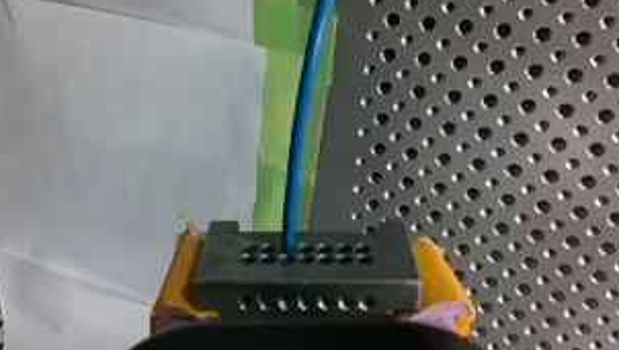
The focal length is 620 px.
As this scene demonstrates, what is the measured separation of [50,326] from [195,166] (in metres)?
0.27

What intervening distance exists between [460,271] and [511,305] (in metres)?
0.04

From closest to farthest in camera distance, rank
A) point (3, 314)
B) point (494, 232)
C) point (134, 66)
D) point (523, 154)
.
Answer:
point (523, 154), point (494, 232), point (134, 66), point (3, 314)

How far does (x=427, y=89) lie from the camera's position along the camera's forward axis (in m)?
0.36

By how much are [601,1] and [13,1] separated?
37.2 centimetres

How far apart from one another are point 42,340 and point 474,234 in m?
0.43

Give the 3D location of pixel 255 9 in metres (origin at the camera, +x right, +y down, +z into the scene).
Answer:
(-0.033, -0.100, 0.371)

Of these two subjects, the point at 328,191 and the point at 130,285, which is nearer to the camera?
the point at 328,191

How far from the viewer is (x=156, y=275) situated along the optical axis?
1.641ft

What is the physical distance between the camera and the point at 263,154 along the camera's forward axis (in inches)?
16.27

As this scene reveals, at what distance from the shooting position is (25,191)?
0.52 metres

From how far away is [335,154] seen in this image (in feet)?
1.30

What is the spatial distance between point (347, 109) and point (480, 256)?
128mm

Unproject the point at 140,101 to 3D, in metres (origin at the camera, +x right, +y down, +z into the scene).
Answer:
(-0.118, -0.052, 0.429)

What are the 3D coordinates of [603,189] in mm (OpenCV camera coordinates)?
(168, 8, 357)

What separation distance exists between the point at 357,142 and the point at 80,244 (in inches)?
10.72

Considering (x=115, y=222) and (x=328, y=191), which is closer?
(x=328, y=191)

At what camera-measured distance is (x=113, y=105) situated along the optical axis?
1.439 feet

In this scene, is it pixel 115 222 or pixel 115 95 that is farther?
pixel 115 222

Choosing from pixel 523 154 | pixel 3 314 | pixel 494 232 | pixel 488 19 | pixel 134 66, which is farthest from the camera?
pixel 3 314

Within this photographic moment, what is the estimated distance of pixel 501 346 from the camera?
1.384 feet

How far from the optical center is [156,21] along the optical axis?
1.300ft

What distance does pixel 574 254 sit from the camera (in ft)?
1.24
